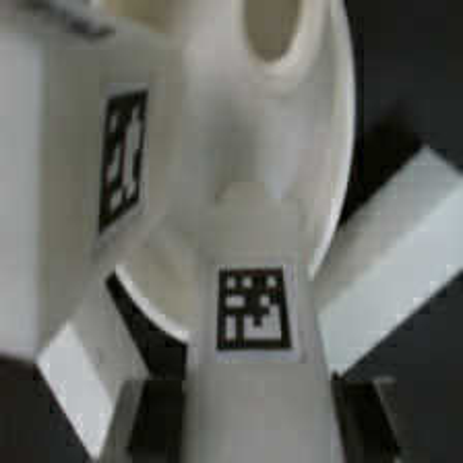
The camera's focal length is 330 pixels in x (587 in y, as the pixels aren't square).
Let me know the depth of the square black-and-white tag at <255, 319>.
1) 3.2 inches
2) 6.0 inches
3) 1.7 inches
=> 1
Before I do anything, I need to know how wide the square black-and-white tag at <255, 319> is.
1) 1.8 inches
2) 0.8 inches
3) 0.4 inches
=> 2
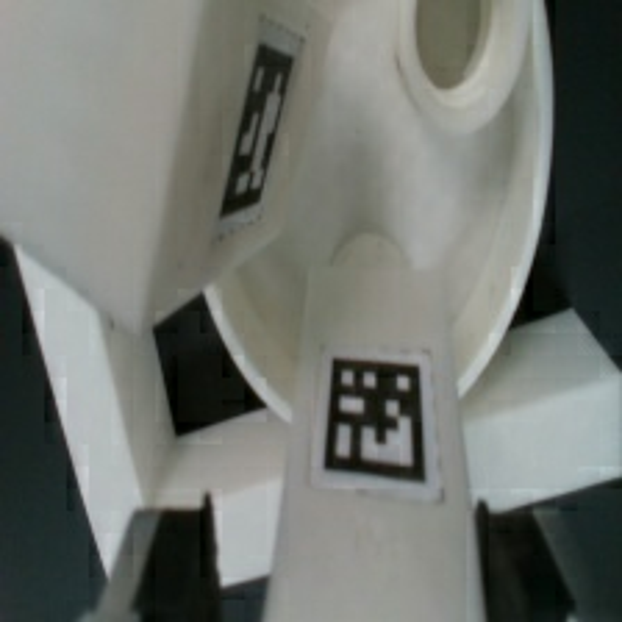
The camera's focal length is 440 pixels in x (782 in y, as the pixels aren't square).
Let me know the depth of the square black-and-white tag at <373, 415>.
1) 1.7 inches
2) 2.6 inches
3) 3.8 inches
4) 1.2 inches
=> 3
